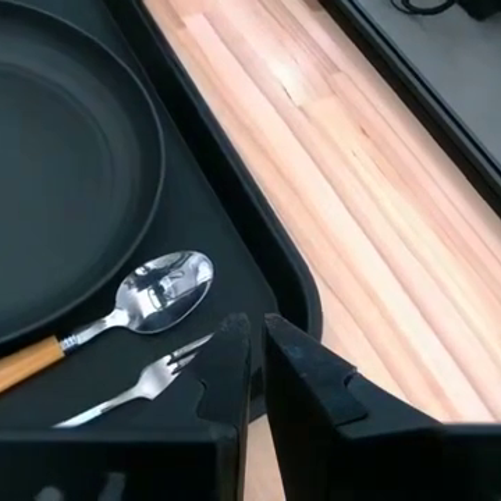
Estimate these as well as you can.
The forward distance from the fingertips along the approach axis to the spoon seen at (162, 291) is 0.13 metres.
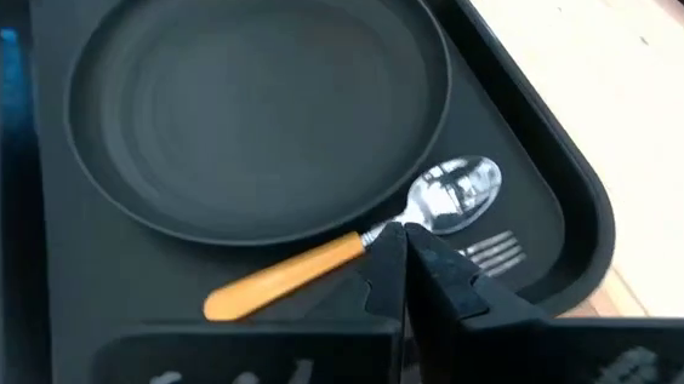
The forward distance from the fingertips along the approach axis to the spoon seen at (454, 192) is 0.12 metres.
